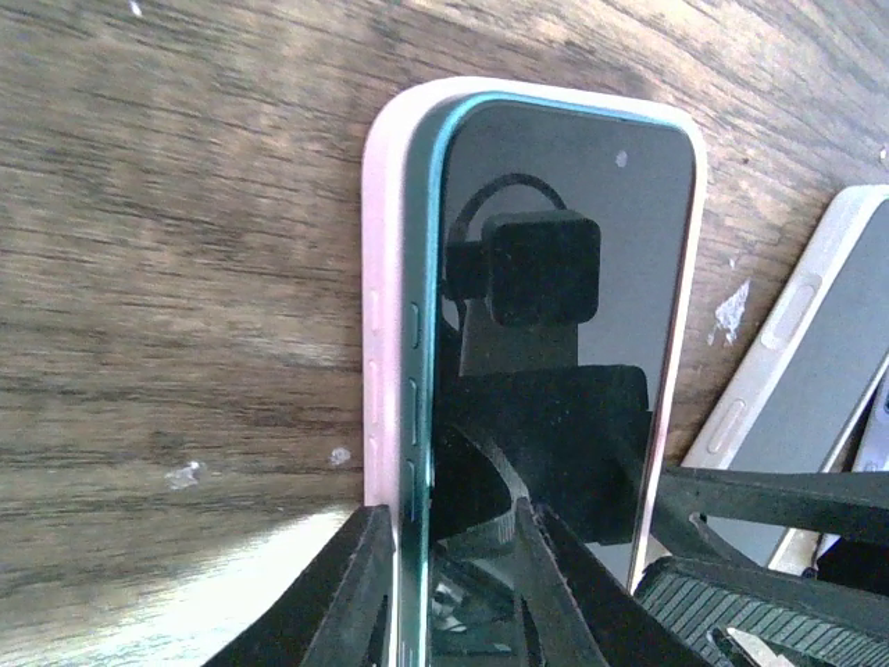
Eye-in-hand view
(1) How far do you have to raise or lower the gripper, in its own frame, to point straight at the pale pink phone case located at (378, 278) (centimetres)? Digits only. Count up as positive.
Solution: 4.4
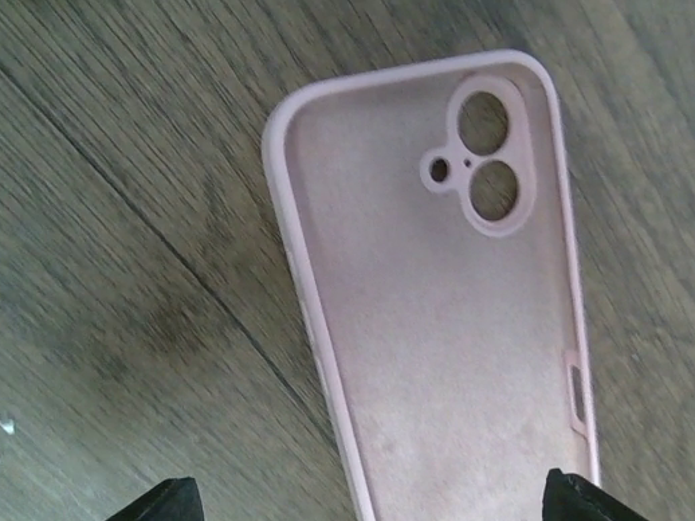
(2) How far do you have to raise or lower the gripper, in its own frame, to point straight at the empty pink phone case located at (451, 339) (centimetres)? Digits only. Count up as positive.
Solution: 0.4
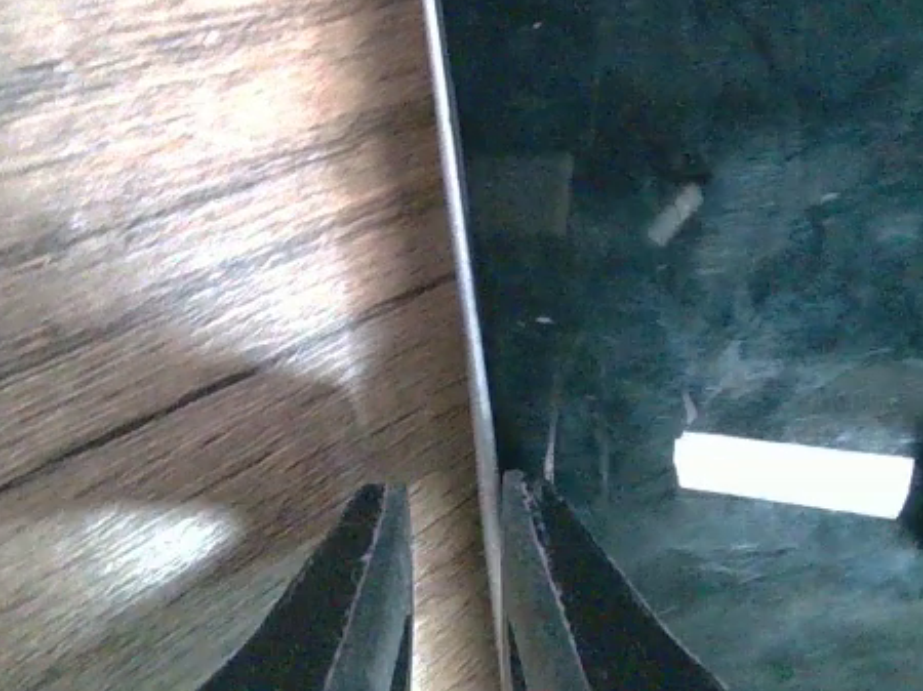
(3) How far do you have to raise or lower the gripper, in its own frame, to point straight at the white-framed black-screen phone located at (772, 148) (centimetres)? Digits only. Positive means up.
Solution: 4.1
